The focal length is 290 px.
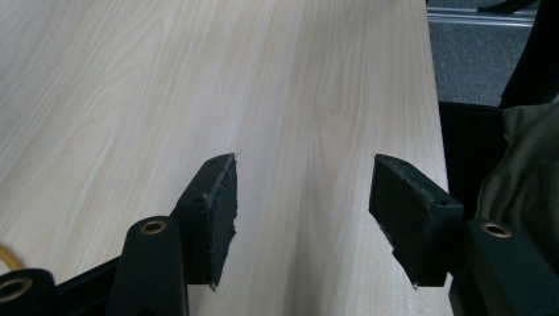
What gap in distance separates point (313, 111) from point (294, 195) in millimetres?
64

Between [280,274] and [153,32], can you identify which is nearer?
[280,274]

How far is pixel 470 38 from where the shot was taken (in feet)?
3.651

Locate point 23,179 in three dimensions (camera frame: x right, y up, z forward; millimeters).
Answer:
(-173, -15, 192)

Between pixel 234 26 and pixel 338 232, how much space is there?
19.5 cm

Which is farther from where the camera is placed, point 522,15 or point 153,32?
point 522,15

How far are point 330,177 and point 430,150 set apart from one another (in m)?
0.068

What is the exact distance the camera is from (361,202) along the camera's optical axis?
170 millimetres

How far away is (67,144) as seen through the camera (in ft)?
0.668

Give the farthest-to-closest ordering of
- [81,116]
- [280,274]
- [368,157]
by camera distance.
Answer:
[81,116] → [368,157] → [280,274]

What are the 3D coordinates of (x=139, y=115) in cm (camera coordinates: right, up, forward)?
(-10.3, 3.1, 21.1)

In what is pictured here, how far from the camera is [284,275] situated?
0.153 meters

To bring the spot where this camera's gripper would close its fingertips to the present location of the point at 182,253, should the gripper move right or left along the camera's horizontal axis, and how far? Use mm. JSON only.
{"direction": "left", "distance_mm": 31}

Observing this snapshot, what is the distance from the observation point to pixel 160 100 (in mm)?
216

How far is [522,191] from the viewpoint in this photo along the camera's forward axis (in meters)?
0.285

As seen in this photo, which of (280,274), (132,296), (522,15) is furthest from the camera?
(522,15)

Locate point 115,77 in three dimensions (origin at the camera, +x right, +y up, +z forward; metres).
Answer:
(-0.133, 0.066, 0.232)

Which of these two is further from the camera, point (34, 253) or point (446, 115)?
point (446, 115)

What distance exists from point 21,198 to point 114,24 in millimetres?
172

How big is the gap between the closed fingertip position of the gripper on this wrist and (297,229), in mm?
63

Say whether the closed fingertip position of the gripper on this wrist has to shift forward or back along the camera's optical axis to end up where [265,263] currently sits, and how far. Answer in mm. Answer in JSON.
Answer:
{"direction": "forward", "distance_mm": 44}

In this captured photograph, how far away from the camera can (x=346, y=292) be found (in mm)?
148

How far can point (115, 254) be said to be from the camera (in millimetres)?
164

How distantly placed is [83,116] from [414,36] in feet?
0.879

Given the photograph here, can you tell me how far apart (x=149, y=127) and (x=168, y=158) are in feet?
0.107

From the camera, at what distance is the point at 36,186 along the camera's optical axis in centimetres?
18.9

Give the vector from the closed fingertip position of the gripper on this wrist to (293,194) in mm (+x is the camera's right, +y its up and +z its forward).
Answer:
(-1, -16, 62)
